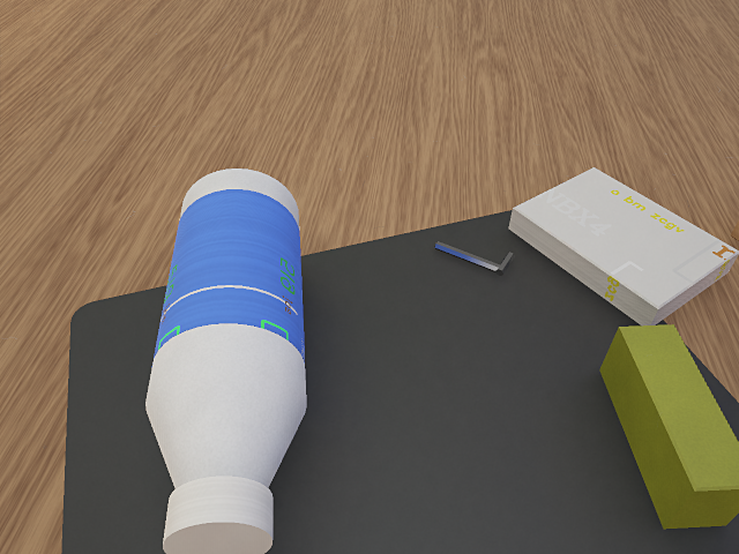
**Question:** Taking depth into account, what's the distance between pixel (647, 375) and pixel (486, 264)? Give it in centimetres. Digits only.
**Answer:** 9.6

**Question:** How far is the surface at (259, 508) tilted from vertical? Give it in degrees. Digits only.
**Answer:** 34

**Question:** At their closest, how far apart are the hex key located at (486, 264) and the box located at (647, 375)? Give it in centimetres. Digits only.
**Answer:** 6.3

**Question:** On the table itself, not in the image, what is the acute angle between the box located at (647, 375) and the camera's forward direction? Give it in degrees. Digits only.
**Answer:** 3

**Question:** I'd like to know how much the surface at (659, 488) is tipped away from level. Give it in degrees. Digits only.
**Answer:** 90

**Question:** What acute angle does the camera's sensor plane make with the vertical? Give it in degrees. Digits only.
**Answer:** 44

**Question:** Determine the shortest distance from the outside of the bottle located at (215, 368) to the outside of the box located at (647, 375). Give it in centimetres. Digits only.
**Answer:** 11.6

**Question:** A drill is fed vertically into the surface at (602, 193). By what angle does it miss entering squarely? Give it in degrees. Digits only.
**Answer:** 0

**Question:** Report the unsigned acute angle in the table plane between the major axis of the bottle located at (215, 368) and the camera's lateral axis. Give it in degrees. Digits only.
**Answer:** 84

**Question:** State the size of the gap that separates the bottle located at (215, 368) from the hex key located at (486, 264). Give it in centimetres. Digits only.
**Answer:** 6.8

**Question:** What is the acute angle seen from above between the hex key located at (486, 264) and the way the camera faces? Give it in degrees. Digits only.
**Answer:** 58

